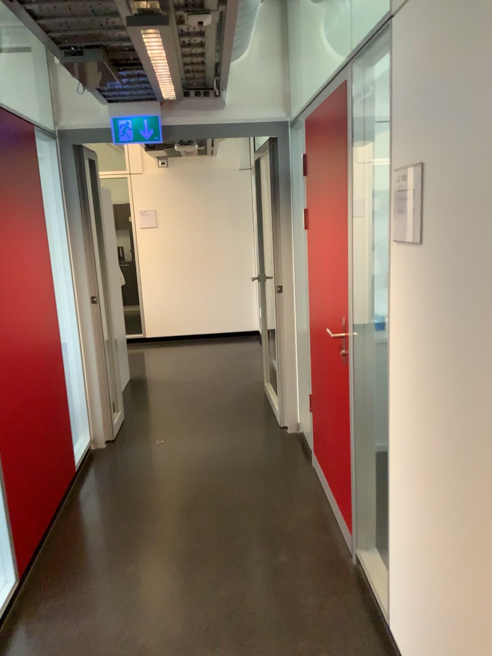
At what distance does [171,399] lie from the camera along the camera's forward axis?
16.2 ft

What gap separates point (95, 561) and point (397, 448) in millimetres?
1656

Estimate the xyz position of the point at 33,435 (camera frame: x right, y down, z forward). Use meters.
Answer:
(-1.04, 0.56, 2.67)

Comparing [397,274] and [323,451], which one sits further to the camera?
[323,451]

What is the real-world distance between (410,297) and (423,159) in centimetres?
39

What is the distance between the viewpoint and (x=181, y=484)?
3.30 metres

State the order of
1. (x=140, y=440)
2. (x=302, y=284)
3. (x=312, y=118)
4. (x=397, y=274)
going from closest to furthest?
1. (x=397, y=274)
2. (x=312, y=118)
3. (x=302, y=284)
4. (x=140, y=440)

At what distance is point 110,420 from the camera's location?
13.5 feet

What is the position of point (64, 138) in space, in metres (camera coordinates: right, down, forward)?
(-1.19, -1.20, 3.56)

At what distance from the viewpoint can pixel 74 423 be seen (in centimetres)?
346

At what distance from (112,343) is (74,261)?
2.80 feet

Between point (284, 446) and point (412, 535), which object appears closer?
point (412, 535)

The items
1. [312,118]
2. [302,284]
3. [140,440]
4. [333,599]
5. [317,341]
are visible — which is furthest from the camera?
[140,440]

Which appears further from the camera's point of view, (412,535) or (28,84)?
(28,84)

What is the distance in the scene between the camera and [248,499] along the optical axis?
121 inches

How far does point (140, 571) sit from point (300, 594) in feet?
2.42

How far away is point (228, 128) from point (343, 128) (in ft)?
4.65

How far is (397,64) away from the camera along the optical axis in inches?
61.4

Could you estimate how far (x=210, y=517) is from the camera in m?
2.91

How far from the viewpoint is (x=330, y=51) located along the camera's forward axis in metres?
3.25

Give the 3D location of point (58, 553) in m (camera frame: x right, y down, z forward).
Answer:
(-0.91, 1.14, 2.67)

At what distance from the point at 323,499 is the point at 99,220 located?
259cm

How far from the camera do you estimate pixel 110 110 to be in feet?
11.5
